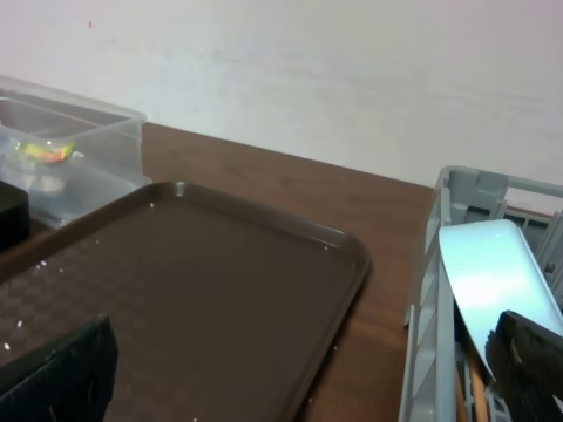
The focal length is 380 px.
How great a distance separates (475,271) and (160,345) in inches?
9.32

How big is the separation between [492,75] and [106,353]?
1.834ft

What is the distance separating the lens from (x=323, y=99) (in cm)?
60.0

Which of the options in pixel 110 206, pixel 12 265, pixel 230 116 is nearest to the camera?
pixel 12 265

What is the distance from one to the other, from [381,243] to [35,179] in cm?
38.8

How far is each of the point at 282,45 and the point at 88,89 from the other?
44.0 cm

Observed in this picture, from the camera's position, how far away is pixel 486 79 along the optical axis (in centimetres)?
49.8

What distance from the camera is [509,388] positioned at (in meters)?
0.09

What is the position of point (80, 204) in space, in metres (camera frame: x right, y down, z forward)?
(-0.223, -0.007, 0.429)

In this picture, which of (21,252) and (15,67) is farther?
(15,67)

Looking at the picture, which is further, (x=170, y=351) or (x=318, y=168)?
(x=318, y=168)

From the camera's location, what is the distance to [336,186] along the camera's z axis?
0.57m

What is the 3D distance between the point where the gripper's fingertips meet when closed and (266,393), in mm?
197

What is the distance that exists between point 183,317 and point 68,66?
69.1 cm

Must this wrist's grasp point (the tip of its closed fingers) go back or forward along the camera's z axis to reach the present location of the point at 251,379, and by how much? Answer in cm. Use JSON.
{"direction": "forward", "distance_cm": 18.1}

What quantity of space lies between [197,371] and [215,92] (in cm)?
51.2

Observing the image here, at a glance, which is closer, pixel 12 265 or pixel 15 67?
pixel 12 265

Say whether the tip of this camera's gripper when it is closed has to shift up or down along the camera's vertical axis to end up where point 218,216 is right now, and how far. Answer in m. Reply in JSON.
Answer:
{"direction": "up", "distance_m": 0.028}

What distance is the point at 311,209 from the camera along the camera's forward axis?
1.657 feet

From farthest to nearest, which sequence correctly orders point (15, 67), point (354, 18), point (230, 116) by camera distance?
point (15, 67) → point (230, 116) → point (354, 18)

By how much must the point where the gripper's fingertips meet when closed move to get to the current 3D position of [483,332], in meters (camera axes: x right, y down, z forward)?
(0.120, 0.040, 0.131)

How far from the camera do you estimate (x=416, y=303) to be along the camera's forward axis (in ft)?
0.99

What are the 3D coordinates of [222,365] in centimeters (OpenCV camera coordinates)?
(-4.4, 11.5, 28.5)

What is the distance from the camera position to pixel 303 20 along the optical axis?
0.56 meters

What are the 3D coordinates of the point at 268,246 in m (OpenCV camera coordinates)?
(-0.014, 0.040, 0.423)

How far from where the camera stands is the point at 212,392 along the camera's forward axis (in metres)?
0.27

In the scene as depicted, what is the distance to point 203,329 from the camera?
0.31 meters
